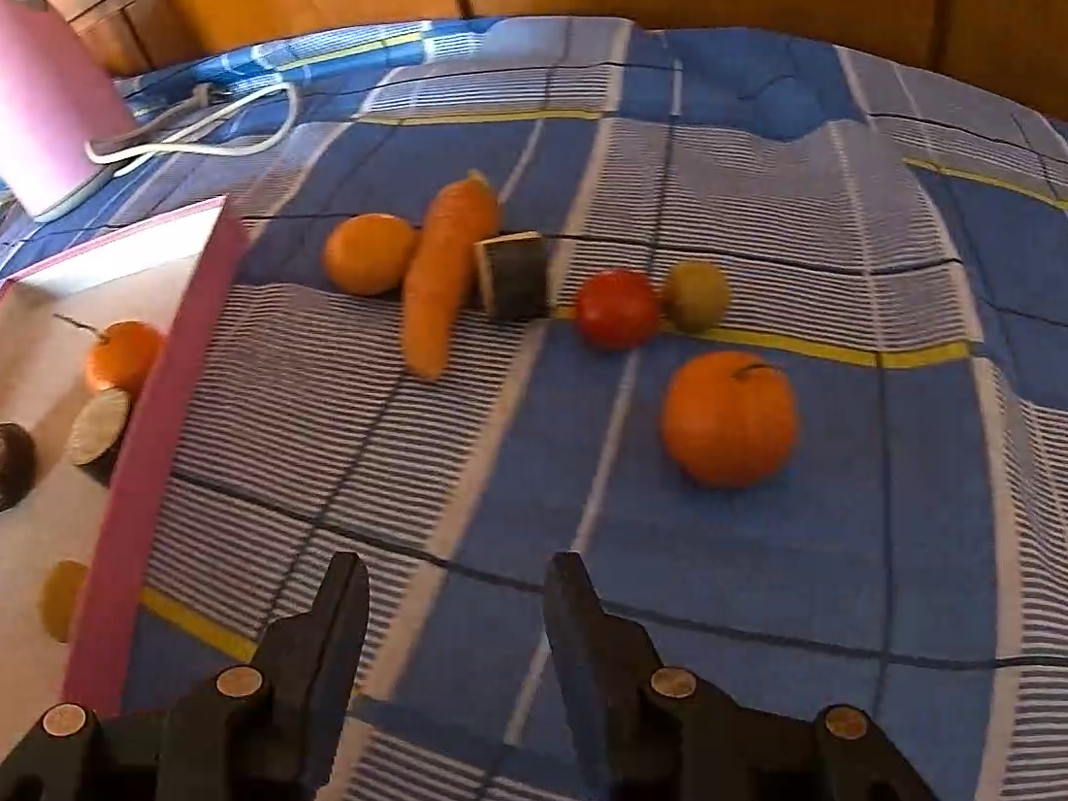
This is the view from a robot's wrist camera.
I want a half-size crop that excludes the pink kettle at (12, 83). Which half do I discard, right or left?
left
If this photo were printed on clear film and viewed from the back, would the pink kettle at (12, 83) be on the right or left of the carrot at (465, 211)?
right
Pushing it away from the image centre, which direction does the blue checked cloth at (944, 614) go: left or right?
right
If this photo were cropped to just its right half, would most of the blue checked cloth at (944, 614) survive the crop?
yes
